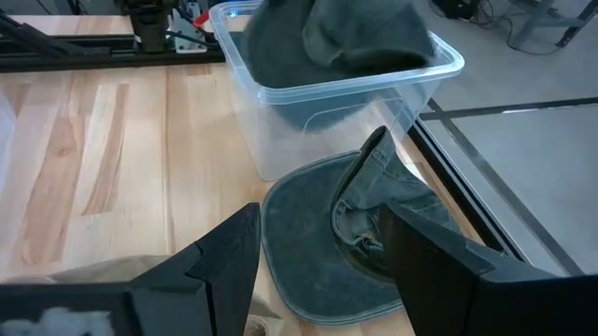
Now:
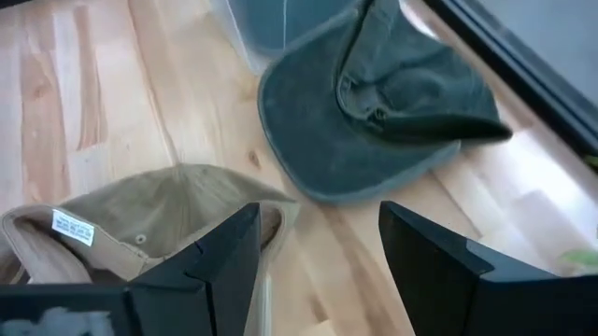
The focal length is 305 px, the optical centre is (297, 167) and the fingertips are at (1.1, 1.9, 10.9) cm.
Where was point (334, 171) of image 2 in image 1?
[318, 290]
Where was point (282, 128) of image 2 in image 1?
[279, 237]
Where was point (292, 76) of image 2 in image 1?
[297, 192]
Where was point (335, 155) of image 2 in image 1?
[322, 274]
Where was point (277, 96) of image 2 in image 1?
[281, 207]
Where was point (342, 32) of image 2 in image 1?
[346, 165]
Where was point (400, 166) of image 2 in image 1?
[379, 298]
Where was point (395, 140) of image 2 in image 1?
[377, 270]
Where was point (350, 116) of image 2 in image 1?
[341, 239]
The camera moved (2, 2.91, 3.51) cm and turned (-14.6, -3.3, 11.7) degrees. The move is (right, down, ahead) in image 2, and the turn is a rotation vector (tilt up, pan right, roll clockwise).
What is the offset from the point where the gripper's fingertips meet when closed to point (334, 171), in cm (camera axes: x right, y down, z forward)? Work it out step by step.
In image 1: (318, 290)
Lens distortion: small
Without the rotation = (318, 290) rotated by (14.6, 3.3, -11.7) degrees = (349, 199)
Disparity in y = 199 - 171 = 28 px
Pixels from centre = 199 - 167 = 32 px
Depth = (focal length * move down - pixels from centre * move ahead) / disparity = (305 * 2.91 - 32 * 3.51) / 28 = (887.55 - 112.32) / 28 = 775.23 / 28 = 27.7 cm
Right of the camera = (x - centre x) * depth / focal length = (334 - 297) * 27.7 / 305 = 3.4 cm
Down from the camera = (y - centre y) * depth / focal length = (171 - 167) * 27.7 / 305 = 0.4 cm
From the fingertips = (right, down, depth) - fingertips = (3.4, 0.4, 27.7) - (1.1, 1.9, 10.9) = (2.3, -1.5, 16.8) cm
Between the fingers? no
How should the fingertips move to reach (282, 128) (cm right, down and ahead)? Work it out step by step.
In image 1: (279, 237)
Lens distortion: small
Without the rotation = (279, 237) rotated by (14.6, 3.3, -11.7) degrees = (303, 159)
Disparity in y = 159 - 128 = 31 px
Pixels from centre = 159 - 167 = -8 px
Depth = (focal length * move down - pixels from centre * move ahead) / disparity = (305 * 2.91 - (-8) * 3.51) / 31 = (887.55 - (-28.08)) / 31 = 915.63 / 31 = 29.5 cm
Right of the camera = (x - centre x) * depth / focal length = (282 - 297) * 29.5 / 305 = -1.5 cm
Down from the camera = (y - centre y) * depth / focal length = (128 - 167) * 29.5 / 305 = -3.8 cm
From the fingertips = (right, down, depth) - fingertips = (-1.5, -3.8, 29.5) - (1.1, 1.9, 10.9) = (-2.6, -5.7, 18.6) cm
Between the fingers? no
